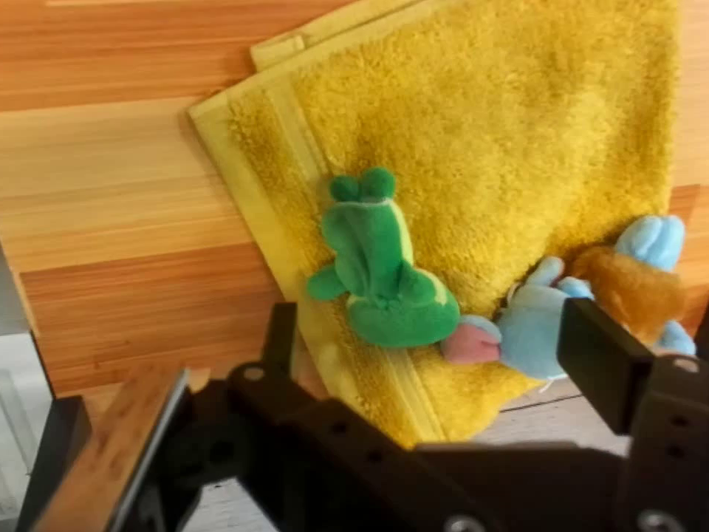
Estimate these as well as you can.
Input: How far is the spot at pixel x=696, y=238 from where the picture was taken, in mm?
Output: Roughly 278 mm from the viewpoint.
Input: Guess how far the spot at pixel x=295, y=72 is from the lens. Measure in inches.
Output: Maybe 7.4 in.
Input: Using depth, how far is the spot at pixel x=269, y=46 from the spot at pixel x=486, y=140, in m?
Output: Straight line: 0.088 m.
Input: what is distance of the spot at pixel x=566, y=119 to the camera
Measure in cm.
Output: That's 21.3 cm.
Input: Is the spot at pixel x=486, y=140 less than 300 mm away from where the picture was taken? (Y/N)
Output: Y
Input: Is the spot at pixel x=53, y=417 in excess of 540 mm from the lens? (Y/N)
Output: N
